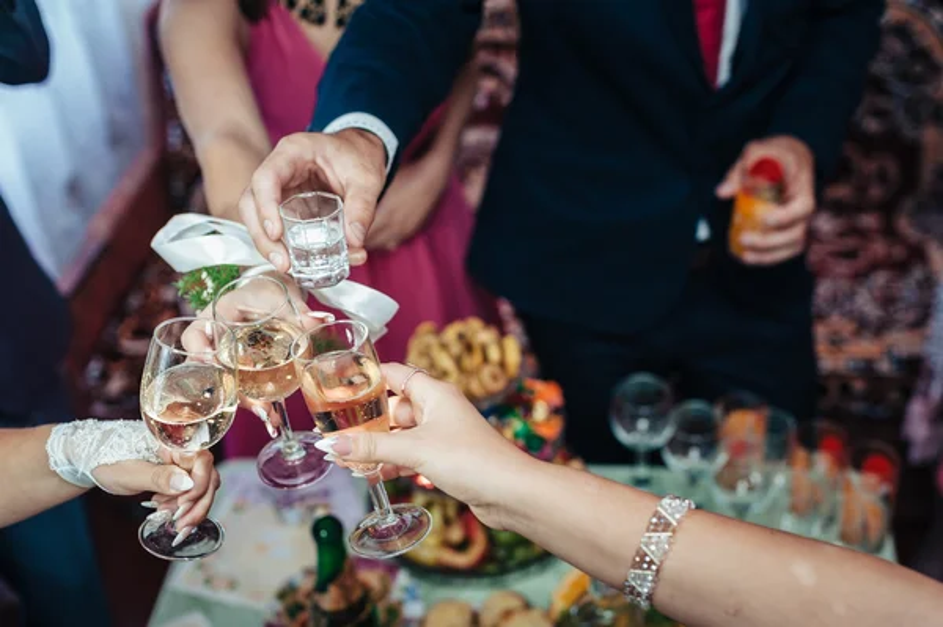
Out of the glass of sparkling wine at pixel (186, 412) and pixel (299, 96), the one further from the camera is pixel (299, 96).
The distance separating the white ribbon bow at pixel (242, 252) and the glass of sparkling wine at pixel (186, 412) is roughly 13 cm.
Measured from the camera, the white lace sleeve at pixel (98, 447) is 100 cm away.
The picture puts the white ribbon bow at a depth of 105 cm.
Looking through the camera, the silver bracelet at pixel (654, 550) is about 97 cm away.
